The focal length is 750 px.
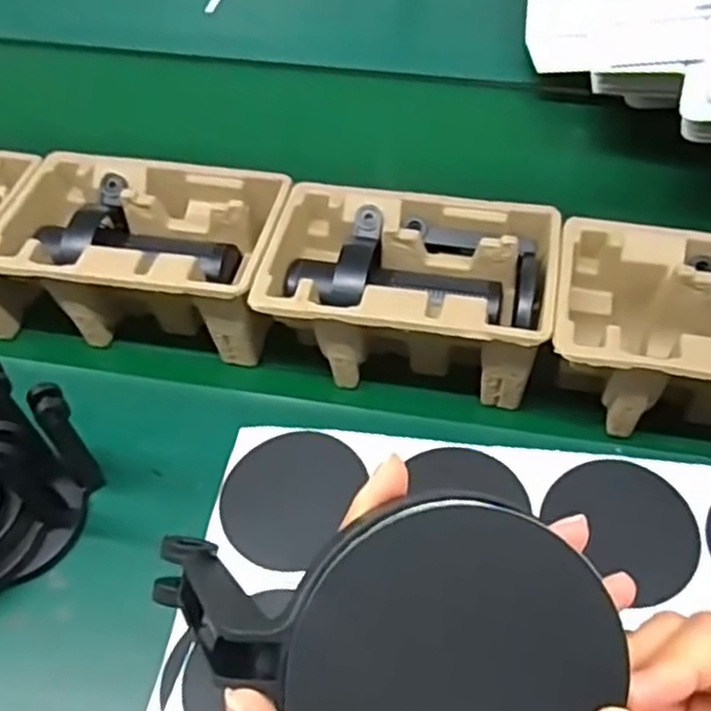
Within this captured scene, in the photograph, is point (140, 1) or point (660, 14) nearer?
point (660, 14)

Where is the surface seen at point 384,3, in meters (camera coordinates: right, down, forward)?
(0.046, -0.533, 1.138)

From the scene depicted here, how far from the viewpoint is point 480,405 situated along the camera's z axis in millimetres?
620

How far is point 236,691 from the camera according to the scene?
19.3 cm

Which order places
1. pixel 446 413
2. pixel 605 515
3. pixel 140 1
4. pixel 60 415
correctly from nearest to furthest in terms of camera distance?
pixel 605 515, pixel 60 415, pixel 446 413, pixel 140 1

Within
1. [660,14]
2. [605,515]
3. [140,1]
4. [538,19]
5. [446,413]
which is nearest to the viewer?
[605,515]

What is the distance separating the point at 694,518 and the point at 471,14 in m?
0.851

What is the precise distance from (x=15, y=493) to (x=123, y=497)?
76 mm

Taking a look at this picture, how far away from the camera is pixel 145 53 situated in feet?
3.783

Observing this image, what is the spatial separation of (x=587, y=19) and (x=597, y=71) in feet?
0.348

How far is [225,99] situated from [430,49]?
12.77 inches

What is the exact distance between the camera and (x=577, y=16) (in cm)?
86.8

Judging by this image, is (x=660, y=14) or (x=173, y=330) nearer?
(x=173, y=330)

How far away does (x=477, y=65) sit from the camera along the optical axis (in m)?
0.969

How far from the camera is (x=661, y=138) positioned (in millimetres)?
813

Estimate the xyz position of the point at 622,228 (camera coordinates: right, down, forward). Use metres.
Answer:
(0.210, -0.099, 0.575)

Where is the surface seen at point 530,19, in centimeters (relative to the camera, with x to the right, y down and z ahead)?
(21.9, -41.7, 92.2)

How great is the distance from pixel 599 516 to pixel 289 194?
1.170ft

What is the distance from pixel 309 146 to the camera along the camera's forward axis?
1187mm

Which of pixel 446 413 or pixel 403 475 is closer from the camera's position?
pixel 403 475

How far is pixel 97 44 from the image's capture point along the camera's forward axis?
1145 millimetres

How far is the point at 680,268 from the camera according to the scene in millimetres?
558

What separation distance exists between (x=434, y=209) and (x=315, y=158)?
2.042 feet
